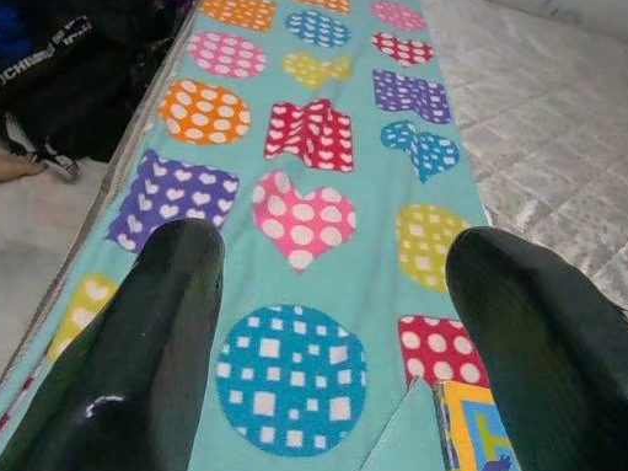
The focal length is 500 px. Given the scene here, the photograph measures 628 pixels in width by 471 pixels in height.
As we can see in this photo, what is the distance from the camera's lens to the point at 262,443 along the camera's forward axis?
0.380 metres

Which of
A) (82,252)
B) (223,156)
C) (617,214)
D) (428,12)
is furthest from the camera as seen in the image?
(428,12)

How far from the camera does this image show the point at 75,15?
1046mm

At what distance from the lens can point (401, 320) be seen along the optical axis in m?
0.495

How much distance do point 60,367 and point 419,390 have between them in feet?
1.358

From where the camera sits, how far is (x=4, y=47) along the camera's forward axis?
1135 millimetres

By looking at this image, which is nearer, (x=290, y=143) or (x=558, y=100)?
(x=290, y=143)

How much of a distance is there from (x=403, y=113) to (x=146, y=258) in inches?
29.11

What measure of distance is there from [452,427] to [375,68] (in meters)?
0.630

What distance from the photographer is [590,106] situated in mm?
1005

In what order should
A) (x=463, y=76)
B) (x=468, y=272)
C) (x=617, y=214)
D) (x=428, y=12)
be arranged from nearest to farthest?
(x=468, y=272) < (x=617, y=214) < (x=463, y=76) < (x=428, y=12)

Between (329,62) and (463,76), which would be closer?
(329,62)

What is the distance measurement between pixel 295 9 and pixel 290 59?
198mm

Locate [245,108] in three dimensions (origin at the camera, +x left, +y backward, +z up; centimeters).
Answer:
(9.4, -67.5, 17.3)

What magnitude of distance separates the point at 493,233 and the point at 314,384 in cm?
35.3

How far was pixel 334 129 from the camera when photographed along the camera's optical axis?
69.4cm

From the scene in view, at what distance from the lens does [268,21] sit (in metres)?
0.872

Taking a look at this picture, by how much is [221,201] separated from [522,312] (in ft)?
1.595

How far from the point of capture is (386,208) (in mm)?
606

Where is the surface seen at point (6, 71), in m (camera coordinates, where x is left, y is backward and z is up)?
(0.655, -1.043, 0.349)

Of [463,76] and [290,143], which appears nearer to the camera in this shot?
[290,143]

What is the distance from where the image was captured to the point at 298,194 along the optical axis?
0.582 meters

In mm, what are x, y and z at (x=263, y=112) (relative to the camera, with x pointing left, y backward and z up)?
(69, -682, 169)
